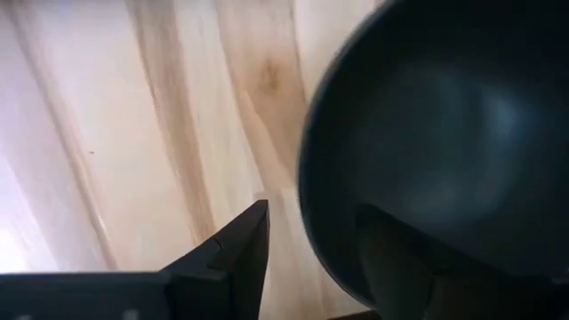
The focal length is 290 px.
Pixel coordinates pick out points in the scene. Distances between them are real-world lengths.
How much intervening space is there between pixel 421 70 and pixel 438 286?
0.425 ft

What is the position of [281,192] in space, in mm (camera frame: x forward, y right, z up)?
(189, -4, -19)

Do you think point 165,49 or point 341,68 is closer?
point 341,68

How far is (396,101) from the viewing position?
16.2 centimetres

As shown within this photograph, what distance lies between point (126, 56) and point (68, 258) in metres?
0.134

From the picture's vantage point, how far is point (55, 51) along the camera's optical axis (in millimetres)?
150

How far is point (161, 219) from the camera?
0.604ft

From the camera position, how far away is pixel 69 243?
0.181 m

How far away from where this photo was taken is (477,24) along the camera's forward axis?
13.0cm

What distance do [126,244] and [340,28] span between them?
18.8 cm

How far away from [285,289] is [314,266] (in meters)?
0.028

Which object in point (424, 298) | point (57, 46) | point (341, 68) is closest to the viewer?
point (424, 298)

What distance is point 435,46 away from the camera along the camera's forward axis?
0.473ft

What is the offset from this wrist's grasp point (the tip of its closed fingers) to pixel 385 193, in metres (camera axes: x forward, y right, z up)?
(0.060, 0.048, 0.001)

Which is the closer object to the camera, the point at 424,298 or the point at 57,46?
the point at 424,298

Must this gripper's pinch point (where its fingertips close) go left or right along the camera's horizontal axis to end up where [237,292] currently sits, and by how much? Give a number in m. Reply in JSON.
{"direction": "left", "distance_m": 0.021}

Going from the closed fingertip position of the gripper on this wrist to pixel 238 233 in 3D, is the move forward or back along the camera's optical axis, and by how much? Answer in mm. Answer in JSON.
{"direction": "back", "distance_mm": 33}

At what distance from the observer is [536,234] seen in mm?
149

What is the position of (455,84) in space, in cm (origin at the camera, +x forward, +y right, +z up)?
(15.8, 9.3, 4.3)

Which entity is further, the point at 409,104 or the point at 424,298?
the point at 409,104

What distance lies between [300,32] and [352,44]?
0.075m

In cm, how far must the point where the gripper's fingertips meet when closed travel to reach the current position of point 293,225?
9.0

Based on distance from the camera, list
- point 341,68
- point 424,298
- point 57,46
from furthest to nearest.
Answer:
point 57,46, point 341,68, point 424,298

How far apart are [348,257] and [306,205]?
0.044 meters

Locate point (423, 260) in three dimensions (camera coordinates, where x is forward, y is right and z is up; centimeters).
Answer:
(6.3, 3.0, -2.1)

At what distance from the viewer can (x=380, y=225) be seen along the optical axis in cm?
8.3

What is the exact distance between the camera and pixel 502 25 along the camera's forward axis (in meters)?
0.129
